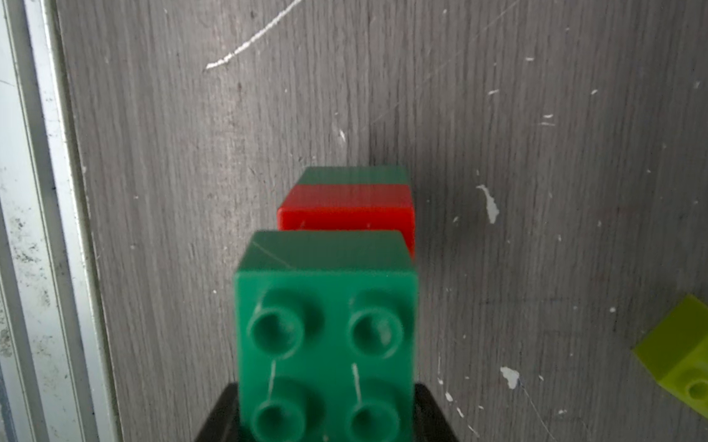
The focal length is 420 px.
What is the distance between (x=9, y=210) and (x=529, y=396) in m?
0.25

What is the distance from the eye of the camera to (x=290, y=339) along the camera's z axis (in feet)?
0.23

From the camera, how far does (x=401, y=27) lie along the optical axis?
150 millimetres

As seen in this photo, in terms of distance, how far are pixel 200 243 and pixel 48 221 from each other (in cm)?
7.5

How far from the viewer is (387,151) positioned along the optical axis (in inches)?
6.55

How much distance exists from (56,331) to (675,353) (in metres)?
0.27

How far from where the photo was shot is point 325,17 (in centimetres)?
15.1

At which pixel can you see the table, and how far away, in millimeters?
(601,48), 147 millimeters

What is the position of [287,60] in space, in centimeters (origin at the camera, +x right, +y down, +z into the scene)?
(-2.6, -5.9, 15.8)

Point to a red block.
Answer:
[348,210]

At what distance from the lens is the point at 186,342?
0.21 m

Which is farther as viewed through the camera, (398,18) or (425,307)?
(425,307)

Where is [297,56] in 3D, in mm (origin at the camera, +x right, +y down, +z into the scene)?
(-22, -60, 157)

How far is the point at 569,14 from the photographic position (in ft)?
0.47

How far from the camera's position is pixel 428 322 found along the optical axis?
190 mm

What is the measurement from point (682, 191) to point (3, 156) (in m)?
0.28

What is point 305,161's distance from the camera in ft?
0.56

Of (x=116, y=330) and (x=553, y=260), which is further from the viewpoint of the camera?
(x=116, y=330)
